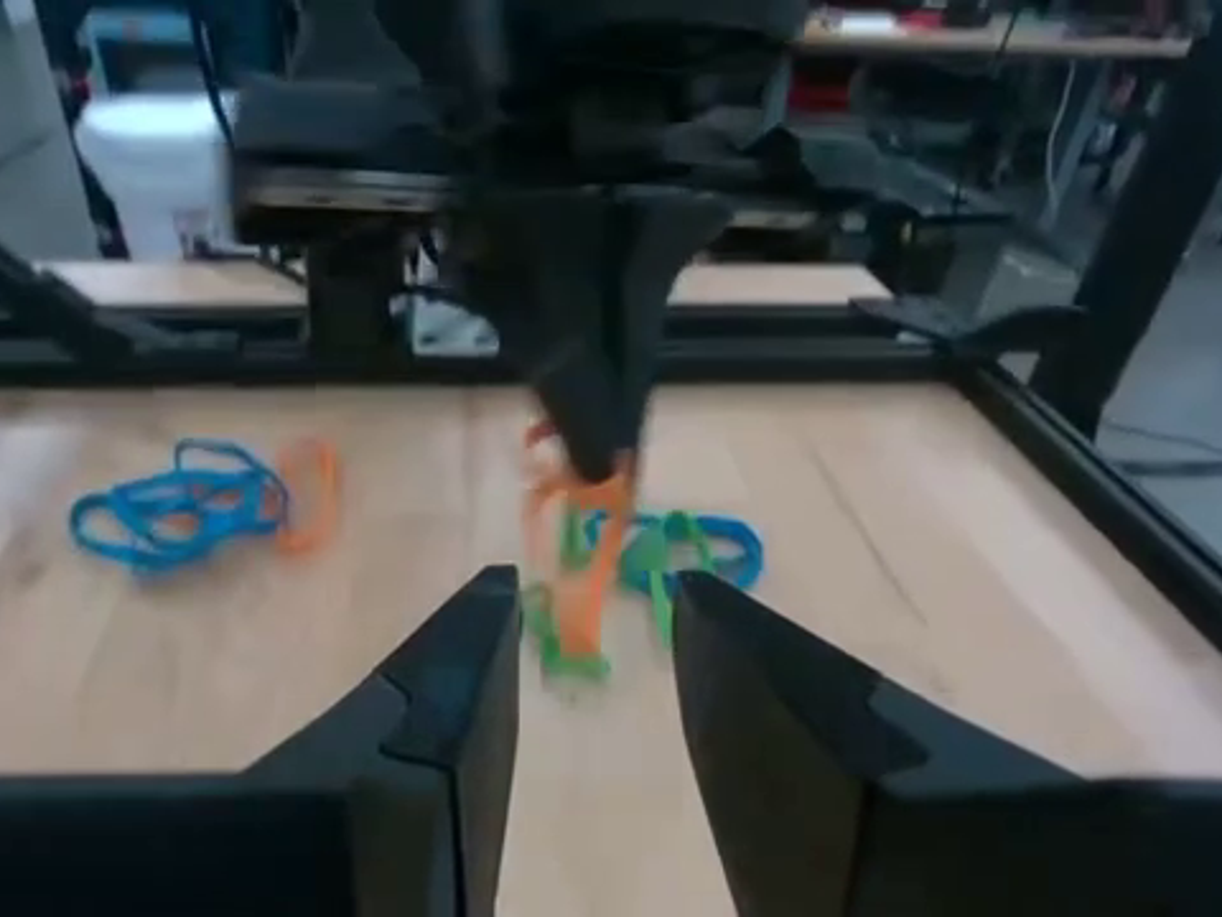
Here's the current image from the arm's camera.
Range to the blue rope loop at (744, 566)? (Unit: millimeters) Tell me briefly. 357 mm, roughly.
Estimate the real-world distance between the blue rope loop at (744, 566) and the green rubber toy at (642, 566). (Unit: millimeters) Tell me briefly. The distance is about 46 mm.
